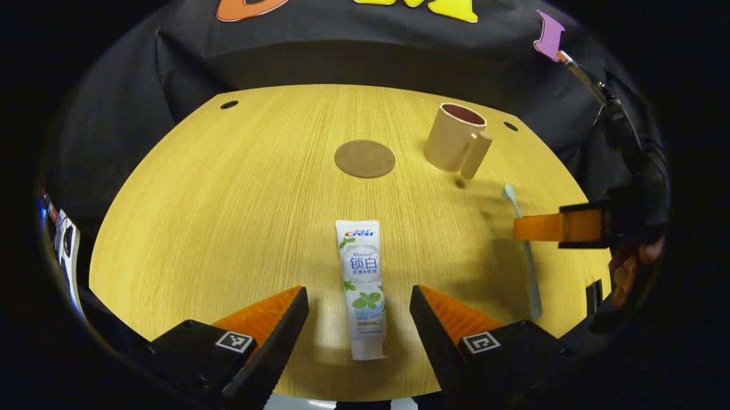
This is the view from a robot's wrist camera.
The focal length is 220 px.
estimated depth of the round light-wood tabletop near (208, 229): 8.2 inches.
the flat round brown coaster near (365, 158) depth value: 12.3 inches.
closer: the surface at (376, 290) or the surface at (387, 238): The surface at (376, 290).
d(the surface at (435, 204), the surface at (407, 237)): 2.8 inches.
greater camera distance (the peg-like handle near (476, 155), the surface at (295, 147)): The surface at (295, 147).
the surface at (407, 237) distance from viewpoint: 9.1 inches.
distance camera to the surface at (435, 204): 10.5 inches.
the surface at (444, 312) camera distance: 4.1 inches.
